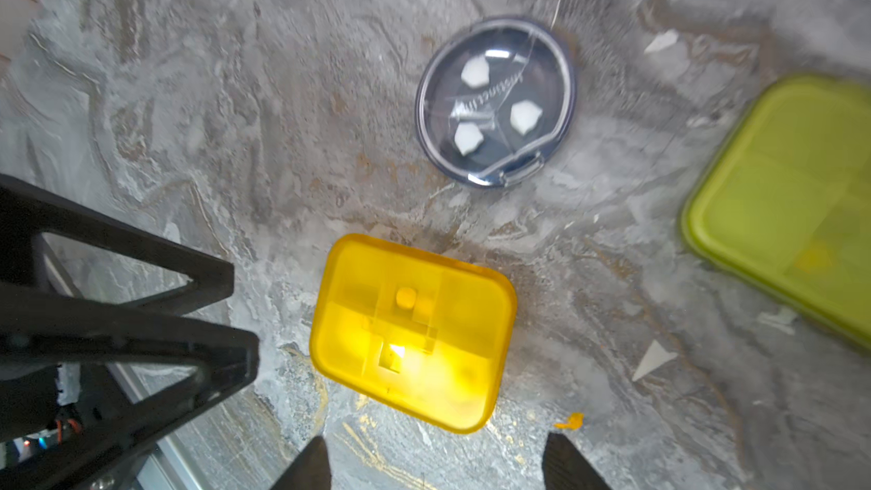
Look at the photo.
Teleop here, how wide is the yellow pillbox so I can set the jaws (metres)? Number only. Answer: 0.094
